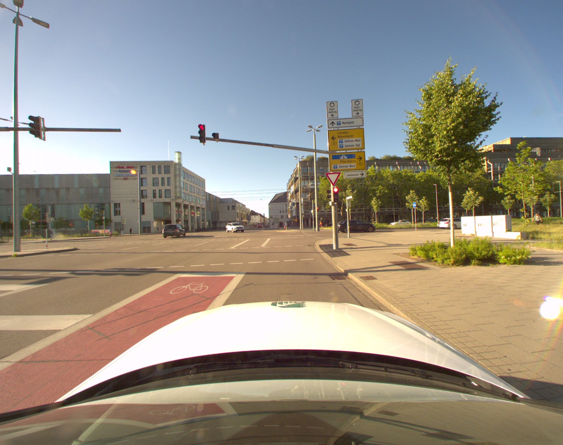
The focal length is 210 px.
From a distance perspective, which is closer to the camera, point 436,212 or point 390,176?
point 390,176

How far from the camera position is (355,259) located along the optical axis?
25.9 ft

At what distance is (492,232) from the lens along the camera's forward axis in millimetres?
14087

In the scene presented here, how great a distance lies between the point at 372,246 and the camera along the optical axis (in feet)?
37.0

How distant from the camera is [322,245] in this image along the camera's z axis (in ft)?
43.5

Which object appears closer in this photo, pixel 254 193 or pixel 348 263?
pixel 348 263

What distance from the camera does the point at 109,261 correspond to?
346 inches

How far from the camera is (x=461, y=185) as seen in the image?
64867 millimetres

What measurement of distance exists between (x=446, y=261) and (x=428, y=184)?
67878 millimetres

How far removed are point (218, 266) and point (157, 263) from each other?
8.83 ft

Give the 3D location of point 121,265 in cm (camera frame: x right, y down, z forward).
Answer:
(-618, 166, 793)

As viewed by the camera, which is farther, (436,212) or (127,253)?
(436,212)

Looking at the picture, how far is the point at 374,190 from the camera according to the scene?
55683 millimetres

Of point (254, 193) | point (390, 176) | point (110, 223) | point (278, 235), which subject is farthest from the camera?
point (110, 223)

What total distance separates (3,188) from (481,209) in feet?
475

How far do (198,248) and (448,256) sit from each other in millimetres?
12248

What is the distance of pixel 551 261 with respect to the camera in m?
5.80

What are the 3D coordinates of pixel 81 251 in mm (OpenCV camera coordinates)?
(-12342, 1810, 12751)

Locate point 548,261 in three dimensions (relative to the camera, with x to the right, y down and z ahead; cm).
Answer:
(731, 110, 586)

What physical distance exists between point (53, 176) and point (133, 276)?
8165 cm

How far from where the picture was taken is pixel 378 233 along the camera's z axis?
2136 cm

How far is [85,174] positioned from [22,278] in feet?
244

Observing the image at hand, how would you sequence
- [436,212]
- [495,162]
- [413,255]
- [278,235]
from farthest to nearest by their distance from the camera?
[495,162]
[436,212]
[278,235]
[413,255]
